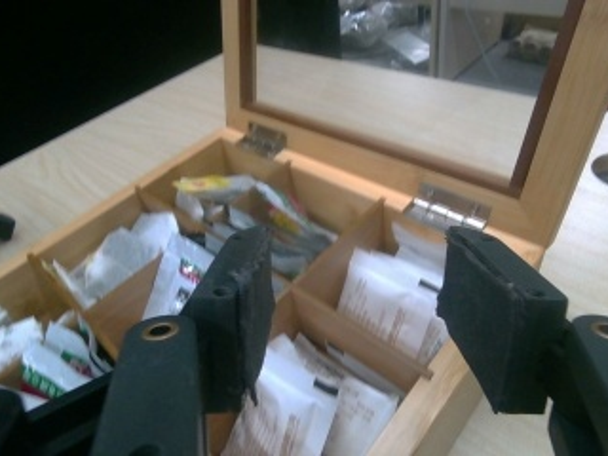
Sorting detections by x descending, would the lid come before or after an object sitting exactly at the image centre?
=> before
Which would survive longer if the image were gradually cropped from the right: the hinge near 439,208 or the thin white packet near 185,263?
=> the thin white packet
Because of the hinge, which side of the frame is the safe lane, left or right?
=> left
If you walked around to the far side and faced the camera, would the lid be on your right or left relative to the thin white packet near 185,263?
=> left
